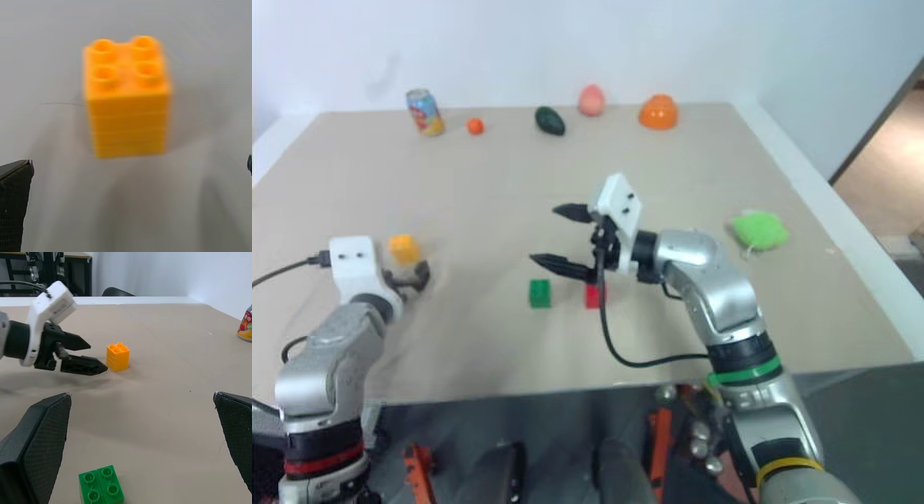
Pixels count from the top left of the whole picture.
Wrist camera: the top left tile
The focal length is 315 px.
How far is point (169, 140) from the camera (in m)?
0.145
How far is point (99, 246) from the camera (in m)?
0.114
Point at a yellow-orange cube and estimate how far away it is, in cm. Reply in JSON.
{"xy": [126, 95], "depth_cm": 11.1}
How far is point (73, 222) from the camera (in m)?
0.120
